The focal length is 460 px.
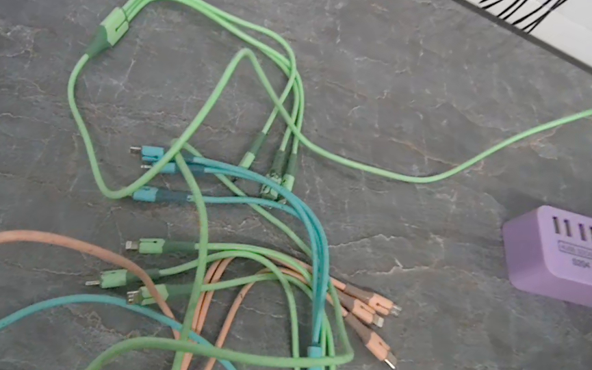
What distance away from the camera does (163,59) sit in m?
0.312

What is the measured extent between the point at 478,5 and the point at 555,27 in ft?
0.260

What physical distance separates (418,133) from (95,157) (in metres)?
0.240

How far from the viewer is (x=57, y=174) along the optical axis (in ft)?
0.819

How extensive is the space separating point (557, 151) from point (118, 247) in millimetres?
369

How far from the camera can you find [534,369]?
32.2 centimetres

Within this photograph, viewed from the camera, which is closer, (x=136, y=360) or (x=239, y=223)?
(x=136, y=360)

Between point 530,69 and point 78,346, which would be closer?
point 78,346

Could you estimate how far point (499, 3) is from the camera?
509 mm

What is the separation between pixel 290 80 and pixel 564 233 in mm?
212

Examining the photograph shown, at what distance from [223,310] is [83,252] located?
8.4 cm

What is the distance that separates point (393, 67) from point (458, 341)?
20.5cm

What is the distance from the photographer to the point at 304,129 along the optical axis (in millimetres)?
334

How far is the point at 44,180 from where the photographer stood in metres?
0.245

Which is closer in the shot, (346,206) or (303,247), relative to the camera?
(303,247)

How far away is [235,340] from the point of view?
250 mm

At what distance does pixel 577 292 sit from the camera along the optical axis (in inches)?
13.47

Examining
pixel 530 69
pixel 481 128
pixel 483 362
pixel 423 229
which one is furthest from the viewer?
pixel 530 69

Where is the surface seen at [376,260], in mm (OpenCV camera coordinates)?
(51, 48, 310)

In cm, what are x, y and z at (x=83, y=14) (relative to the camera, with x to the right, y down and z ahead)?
(-14.5, -10.8, 30.2)

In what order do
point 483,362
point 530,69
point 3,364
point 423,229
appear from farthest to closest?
point 530,69 > point 423,229 > point 483,362 > point 3,364

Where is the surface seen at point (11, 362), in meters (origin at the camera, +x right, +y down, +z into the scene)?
(-0.140, 0.081, 0.202)

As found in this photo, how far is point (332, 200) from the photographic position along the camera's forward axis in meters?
0.317
